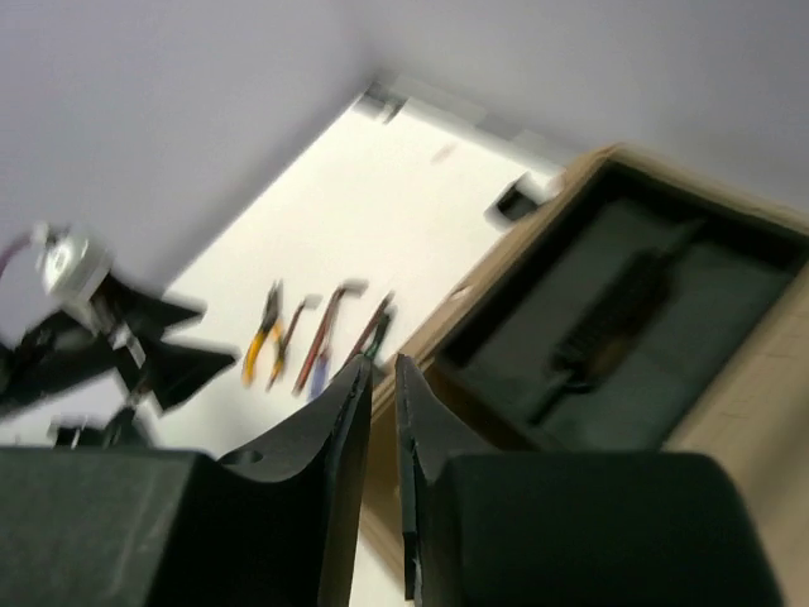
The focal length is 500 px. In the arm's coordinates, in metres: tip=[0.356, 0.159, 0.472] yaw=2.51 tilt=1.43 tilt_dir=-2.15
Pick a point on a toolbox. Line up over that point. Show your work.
Toolbox: pixel (633, 319)
Where the gripper would land: (539, 534)
Offset right in the image ≈ 0.121 m
Offset up in the image ≈ 0.173 m
Image right, in the arm's axes = (cos(yaw), sin(yaw)) = (cos(2.51), sin(2.51)) = (-0.807, 0.590)
Image up, in the arm's axes = (-sin(yaw), cos(yaw)) = (-0.590, -0.807)
Move = offset right · image right + offset up · image up = 0.121 · (-0.807, 0.590) + 0.173 · (-0.590, -0.807) = (-0.200, -0.068) m
Target = tip + move = (0.356, 0.159) + (-0.200, -0.068) = (0.156, 0.091) m
Length of the move = √((-0.200)² + (-0.068)²) = 0.211 m
Lined up to begin with (within 0.02 m)? 0.211 ≥ 0.02, so no
